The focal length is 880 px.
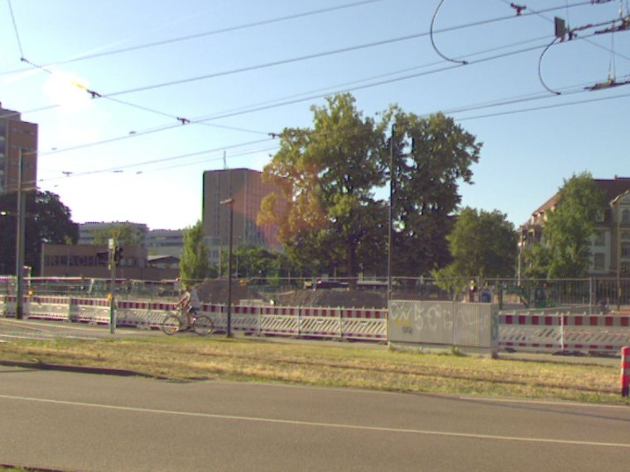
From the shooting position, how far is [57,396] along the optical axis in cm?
1188

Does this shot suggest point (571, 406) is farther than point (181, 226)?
No

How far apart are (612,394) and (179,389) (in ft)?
22.4

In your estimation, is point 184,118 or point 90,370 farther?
point 184,118

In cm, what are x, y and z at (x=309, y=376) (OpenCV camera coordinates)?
(-8, 254, 1615)

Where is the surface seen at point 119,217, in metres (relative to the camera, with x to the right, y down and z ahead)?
(-7.07, -0.65, 32.56)

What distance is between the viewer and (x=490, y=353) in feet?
71.0

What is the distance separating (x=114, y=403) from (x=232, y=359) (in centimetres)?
823

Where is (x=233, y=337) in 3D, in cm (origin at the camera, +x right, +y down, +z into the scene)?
(-265, 325, 2887)

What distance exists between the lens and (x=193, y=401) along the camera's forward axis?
463 inches

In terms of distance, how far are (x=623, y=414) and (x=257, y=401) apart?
16.1 ft

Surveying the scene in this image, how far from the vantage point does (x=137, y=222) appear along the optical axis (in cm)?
3270

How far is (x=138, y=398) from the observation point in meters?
11.8

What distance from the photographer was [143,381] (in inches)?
570

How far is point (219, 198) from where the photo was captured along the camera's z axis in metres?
29.9

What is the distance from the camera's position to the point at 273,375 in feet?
52.8

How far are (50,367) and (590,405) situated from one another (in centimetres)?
1031

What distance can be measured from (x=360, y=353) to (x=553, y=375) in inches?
260

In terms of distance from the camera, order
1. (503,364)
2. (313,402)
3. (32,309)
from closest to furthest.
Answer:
(313,402), (503,364), (32,309)

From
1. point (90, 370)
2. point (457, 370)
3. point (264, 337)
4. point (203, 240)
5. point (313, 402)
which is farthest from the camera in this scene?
point (203, 240)

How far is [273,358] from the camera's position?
20828 mm

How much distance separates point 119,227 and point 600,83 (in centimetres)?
2047

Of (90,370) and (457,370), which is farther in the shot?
(457,370)
